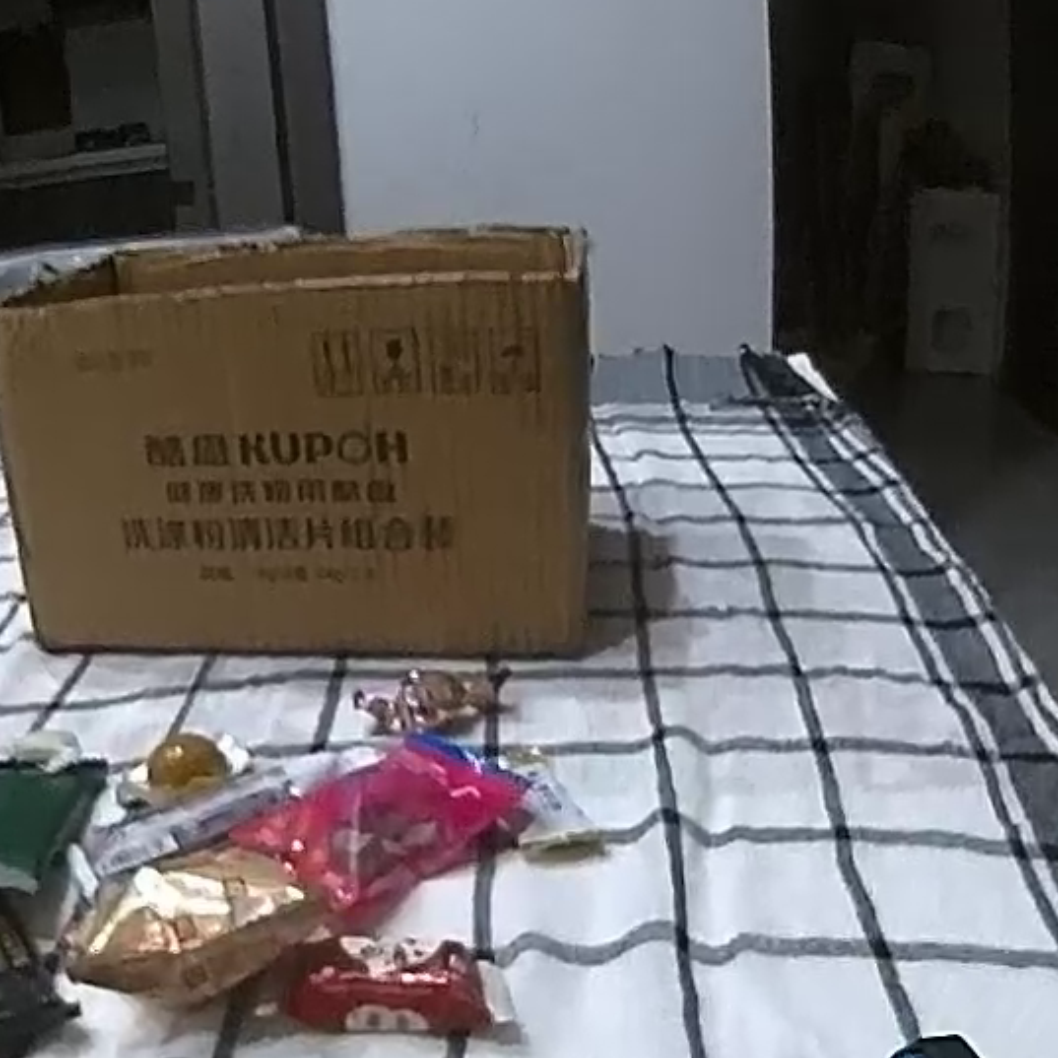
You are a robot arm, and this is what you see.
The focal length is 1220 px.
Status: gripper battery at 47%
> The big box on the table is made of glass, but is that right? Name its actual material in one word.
Cardboard
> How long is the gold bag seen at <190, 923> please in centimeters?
6.4cm
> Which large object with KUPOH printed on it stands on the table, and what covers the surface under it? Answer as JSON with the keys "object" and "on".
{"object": "cardboard box", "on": "tablecloth"}
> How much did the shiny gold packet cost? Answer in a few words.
Can't tell from the photo
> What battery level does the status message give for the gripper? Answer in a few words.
47%
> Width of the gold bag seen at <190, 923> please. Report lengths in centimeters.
3.7cm
